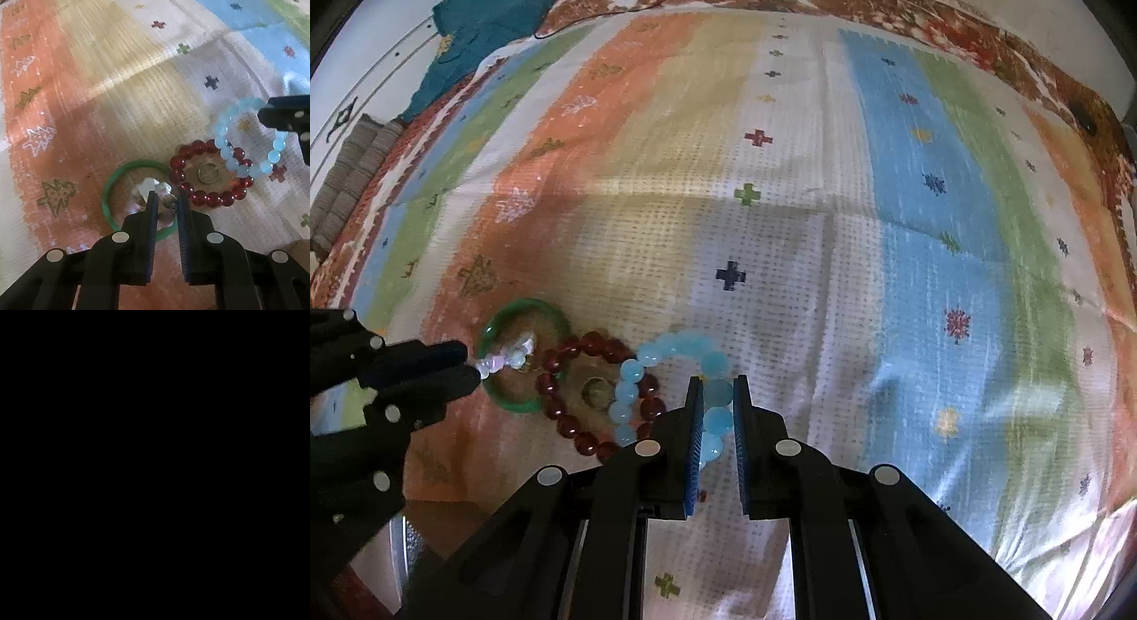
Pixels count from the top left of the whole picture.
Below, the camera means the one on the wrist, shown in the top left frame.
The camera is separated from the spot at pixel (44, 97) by 21.9 centimetres.
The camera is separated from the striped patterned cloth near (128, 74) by 21.8 centimetres.
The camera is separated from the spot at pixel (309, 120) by 10.4 centimetres.
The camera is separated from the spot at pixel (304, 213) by 16.1 centimetres.
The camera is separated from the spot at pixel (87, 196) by 18.3 centimetres.
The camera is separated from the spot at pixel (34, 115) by 21.2 centimetres.
